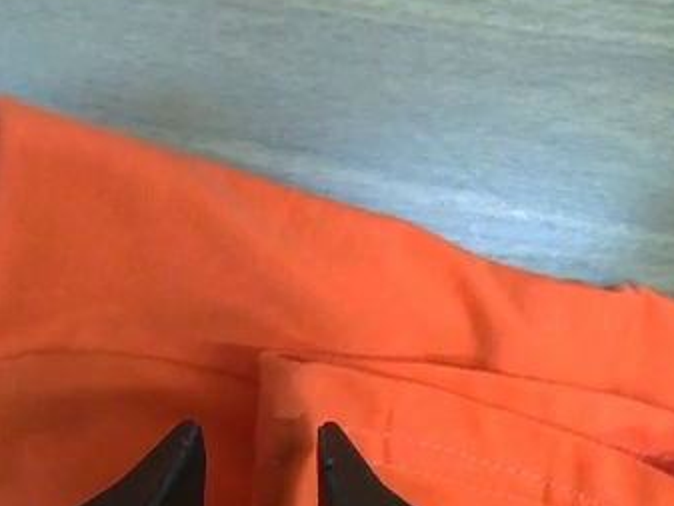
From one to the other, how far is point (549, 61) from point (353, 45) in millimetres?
48

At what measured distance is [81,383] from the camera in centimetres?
14.5

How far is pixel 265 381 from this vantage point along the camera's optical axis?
0.154 meters

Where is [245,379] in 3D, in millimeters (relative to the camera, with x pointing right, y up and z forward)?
(-19, -26, 158)

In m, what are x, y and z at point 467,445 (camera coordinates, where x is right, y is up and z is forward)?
(0.029, -0.043, 0.172)

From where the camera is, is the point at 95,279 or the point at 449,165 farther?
the point at 449,165

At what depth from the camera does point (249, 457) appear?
158 mm

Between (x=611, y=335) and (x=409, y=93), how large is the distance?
0.073 m

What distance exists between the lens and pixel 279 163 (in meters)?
0.171

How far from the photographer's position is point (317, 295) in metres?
0.159

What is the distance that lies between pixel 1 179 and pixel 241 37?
0.060m

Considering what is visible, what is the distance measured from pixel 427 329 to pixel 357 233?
2.6 centimetres

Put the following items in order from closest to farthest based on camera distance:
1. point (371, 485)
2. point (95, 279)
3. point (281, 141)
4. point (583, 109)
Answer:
point (371, 485)
point (95, 279)
point (281, 141)
point (583, 109)

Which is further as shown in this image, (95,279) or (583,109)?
(583,109)

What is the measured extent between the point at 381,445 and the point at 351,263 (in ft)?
0.129

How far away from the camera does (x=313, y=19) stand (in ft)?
0.563

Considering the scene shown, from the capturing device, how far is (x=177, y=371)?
0.502ft

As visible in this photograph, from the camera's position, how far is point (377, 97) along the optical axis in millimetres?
177

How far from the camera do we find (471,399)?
0.567 ft

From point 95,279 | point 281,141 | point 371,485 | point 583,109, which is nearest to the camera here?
point 371,485

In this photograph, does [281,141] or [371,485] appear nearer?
[371,485]

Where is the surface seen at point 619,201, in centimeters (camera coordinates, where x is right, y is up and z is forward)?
(6.9, 1.2, 19.8)

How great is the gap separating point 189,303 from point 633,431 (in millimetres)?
113
